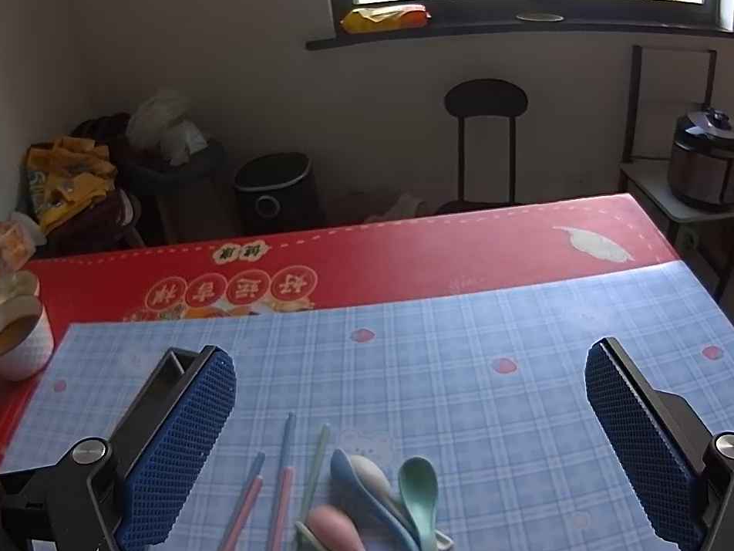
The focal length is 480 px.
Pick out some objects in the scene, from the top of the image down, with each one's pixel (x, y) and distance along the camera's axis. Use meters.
1. yellow plastic package: [360, 20]; 1.284 m
2. black chair: [479, 97]; 1.349 m
3. yellow plastic package: [66, 177]; 0.981 m
4. black trash can: [275, 192]; 1.284 m

